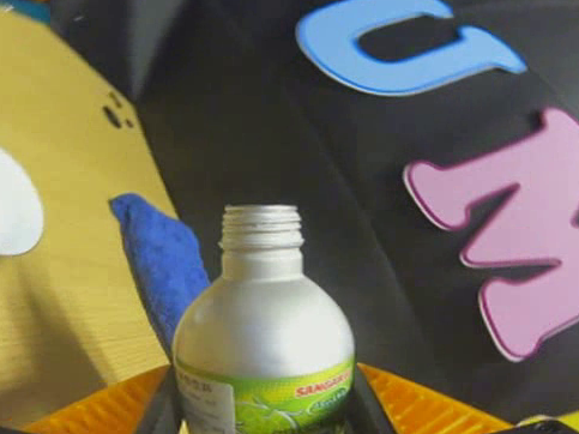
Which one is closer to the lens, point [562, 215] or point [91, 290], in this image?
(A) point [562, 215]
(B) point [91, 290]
(B) point [91, 290]
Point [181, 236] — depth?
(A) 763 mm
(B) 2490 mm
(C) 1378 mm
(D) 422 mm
(D) 422 mm
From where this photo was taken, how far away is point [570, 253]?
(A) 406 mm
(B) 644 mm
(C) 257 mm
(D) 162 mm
(A) 406 mm
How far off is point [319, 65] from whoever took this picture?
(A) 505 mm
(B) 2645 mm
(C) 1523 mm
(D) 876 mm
(A) 505 mm
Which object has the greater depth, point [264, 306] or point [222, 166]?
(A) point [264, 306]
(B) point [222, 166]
(B) point [222, 166]
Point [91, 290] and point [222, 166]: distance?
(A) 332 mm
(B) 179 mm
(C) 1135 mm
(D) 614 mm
(A) 332 mm
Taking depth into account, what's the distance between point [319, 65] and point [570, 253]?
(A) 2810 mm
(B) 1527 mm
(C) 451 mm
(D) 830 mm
(C) 451 mm
